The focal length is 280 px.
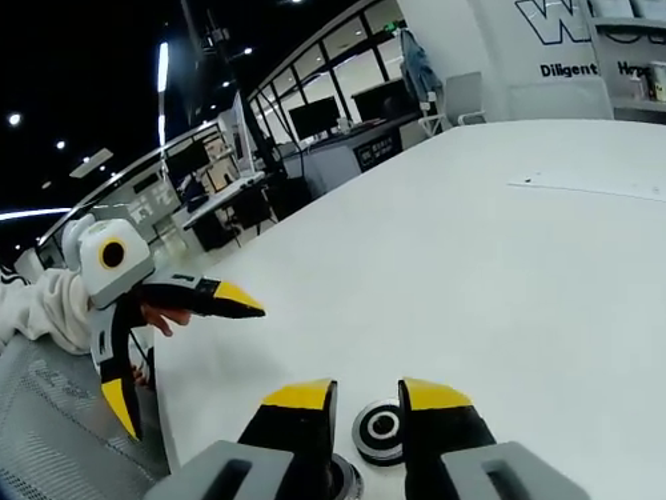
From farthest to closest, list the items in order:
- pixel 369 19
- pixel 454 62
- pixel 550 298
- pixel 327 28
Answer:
1. pixel 327 28
2. pixel 369 19
3. pixel 454 62
4. pixel 550 298

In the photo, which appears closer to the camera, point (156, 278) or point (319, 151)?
point (156, 278)

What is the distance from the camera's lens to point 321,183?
2548 mm

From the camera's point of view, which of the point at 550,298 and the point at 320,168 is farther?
the point at 320,168

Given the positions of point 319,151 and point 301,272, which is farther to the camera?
point 319,151

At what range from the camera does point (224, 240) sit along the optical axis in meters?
3.688

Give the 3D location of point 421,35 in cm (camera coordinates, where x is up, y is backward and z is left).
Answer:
(192.4, -189.9, -73.7)

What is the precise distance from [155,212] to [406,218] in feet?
16.500

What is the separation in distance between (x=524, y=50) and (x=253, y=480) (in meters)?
2.691

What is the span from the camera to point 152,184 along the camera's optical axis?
13.865 ft

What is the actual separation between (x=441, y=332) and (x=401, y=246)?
0.161 metres

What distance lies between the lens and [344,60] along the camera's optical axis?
11.692 feet

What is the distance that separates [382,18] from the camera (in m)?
2.735

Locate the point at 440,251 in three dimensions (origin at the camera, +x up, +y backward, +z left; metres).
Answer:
(-0.002, -0.304, -0.121)

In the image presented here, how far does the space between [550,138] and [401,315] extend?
0.628 meters

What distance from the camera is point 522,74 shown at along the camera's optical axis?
159.3 centimetres

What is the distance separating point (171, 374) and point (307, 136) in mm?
2654

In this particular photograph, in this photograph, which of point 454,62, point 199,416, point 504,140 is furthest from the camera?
point 454,62

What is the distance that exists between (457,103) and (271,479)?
2513mm

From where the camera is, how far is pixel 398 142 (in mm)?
2282

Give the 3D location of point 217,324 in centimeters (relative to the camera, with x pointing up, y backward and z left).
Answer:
(-10.2, -36.0, 16.1)

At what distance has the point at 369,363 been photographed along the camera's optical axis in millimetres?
210

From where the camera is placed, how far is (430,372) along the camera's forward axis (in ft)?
0.586
